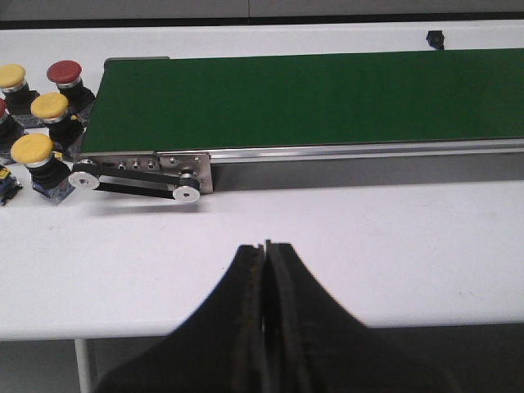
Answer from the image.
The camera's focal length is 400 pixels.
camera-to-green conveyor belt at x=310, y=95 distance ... 45.0 cm
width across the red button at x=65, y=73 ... 3.8 cm
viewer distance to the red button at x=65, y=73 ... 46.7 cm
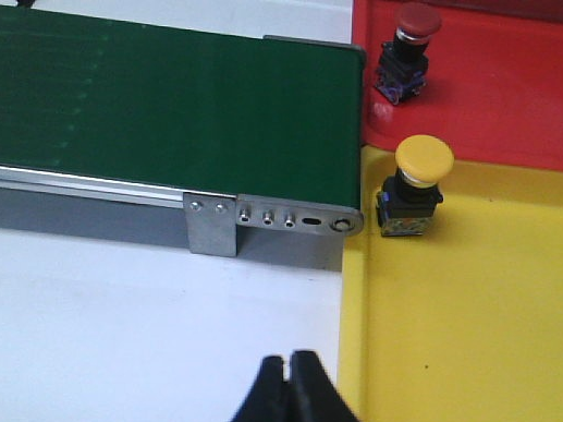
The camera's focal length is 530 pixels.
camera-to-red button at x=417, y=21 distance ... 42.4 cm
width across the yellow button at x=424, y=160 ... 3.6 cm
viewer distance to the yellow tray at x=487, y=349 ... 35.9 cm
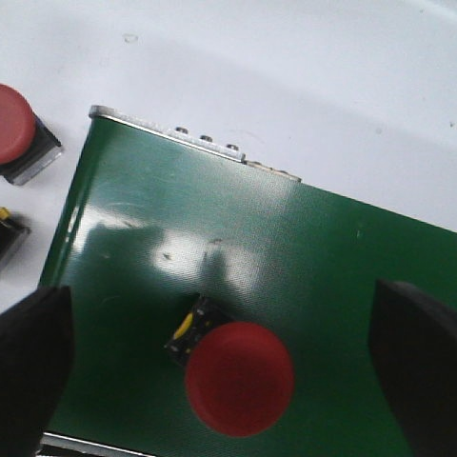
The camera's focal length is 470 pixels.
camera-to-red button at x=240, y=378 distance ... 16.3 cm
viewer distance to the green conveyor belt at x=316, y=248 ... 24.4 cm
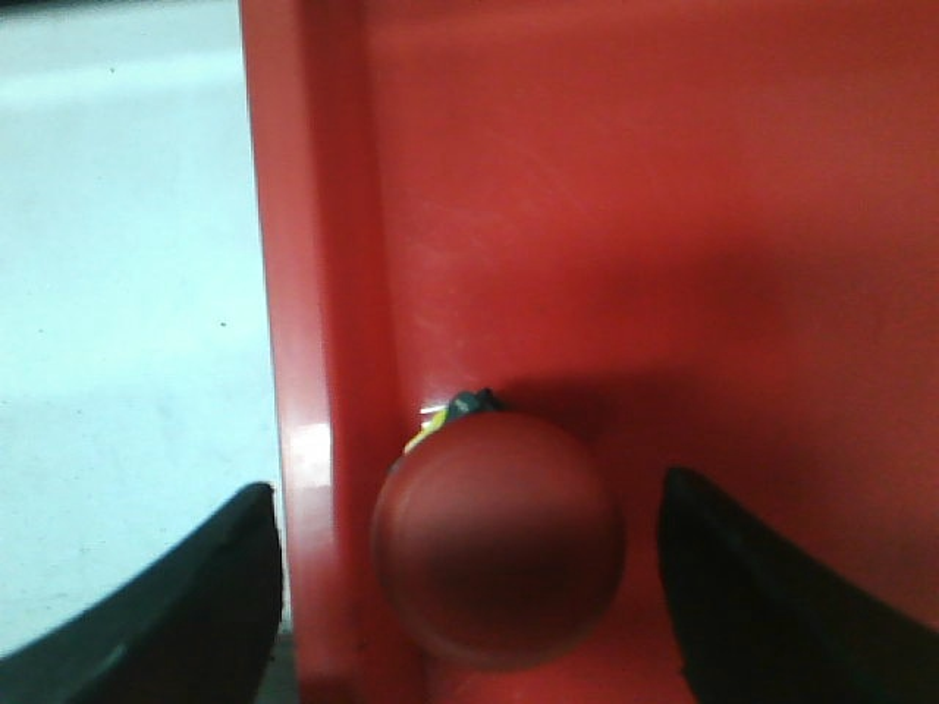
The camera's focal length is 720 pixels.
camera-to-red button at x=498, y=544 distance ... 10.9 cm
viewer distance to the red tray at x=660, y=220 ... 18.4 cm
